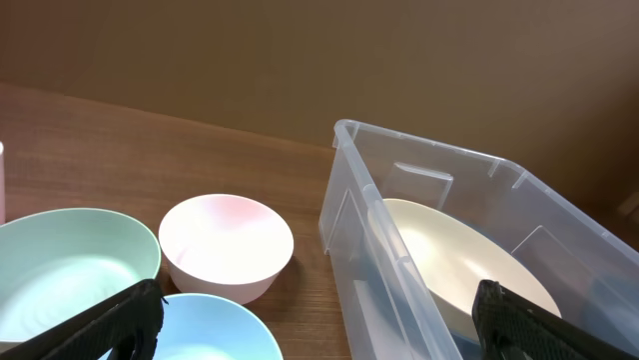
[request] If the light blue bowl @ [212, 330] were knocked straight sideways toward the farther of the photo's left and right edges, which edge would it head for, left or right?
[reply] right
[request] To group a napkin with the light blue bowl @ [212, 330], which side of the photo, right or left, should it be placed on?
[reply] left
